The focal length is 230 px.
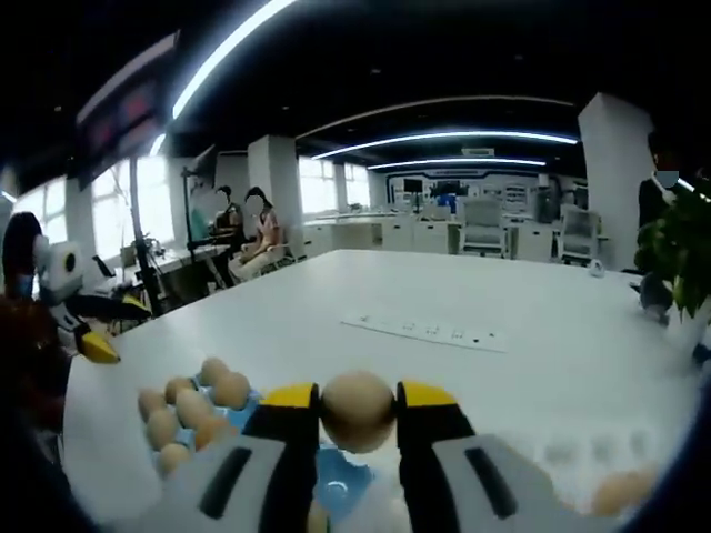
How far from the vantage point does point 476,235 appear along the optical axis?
6.964 feet

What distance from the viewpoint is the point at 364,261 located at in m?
0.853

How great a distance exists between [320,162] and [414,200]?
2665 mm

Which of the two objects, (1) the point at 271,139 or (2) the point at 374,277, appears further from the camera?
(1) the point at 271,139

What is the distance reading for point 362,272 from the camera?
0.712 meters

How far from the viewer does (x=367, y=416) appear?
0.089 meters

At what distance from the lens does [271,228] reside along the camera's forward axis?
2.086 meters

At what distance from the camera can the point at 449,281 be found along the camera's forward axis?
0.575 meters

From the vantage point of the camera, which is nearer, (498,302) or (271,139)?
(498,302)

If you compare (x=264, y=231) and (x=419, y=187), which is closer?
(x=264, y=231)

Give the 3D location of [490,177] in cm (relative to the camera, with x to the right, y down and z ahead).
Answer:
(384.3, -283.9, 558.7)

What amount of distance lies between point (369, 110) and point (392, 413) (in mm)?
4224

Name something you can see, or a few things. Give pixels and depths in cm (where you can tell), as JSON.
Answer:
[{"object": "white worktop", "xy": [466, 376], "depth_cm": 24.7}, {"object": "blue egg tray", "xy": [333, 482]}, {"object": "tan egg", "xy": [357, 409], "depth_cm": 9.0}]

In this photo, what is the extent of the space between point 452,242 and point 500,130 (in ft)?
10.306

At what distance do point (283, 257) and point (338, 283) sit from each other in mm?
1775

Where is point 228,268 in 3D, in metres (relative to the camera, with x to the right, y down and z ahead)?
(-1.264, -0.061, 2.018)

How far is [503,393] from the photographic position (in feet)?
0.671

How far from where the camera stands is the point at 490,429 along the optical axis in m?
0.164
